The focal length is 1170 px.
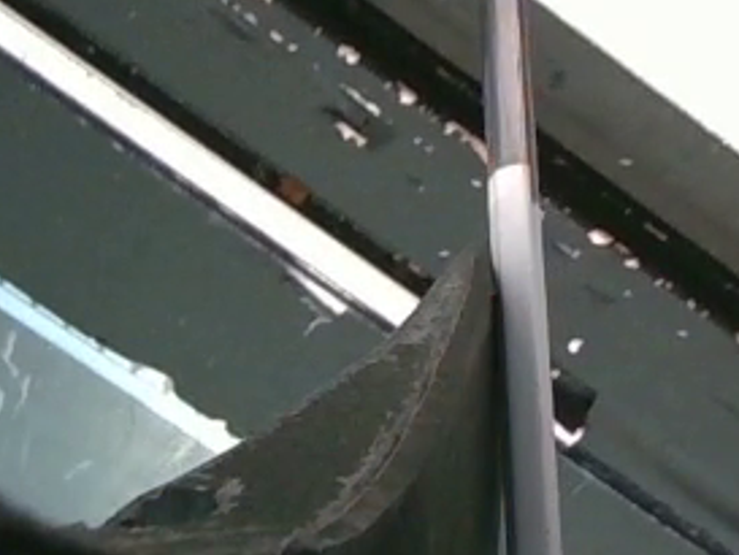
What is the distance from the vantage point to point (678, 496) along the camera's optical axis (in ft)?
1.10

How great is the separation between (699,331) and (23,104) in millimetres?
191

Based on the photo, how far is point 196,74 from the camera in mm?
324

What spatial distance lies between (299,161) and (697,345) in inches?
4.64

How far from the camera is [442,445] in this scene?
0.09 metres

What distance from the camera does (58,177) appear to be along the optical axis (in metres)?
0.35

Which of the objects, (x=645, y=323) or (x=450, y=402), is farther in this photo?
(x=645, y=323)

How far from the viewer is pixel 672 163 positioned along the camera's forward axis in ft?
0.98

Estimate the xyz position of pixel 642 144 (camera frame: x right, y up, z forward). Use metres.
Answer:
(0.071, 0.034, 0.300)

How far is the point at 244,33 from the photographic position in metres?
0.32

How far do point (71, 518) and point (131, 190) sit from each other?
112 millimetres

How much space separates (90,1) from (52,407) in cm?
12.4

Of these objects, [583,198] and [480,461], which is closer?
[480,461]

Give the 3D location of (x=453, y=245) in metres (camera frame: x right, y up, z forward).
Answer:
(0.023, 0.009, 0.321)

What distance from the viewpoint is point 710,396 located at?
31.8 centimetres

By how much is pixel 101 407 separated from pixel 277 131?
4.14 inches

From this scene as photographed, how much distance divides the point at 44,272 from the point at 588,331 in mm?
153

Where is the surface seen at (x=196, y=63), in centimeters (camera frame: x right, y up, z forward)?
(-4.4, 5.6, 32.2)

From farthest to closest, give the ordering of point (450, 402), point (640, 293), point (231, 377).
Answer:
point (231, 377) > point (640, 293) > point (450, 402)

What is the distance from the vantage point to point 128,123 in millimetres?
334

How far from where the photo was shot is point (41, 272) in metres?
0.36

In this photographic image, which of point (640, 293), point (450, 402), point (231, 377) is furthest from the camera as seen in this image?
point (231, 377)

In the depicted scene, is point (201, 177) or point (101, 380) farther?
point (101, 380)
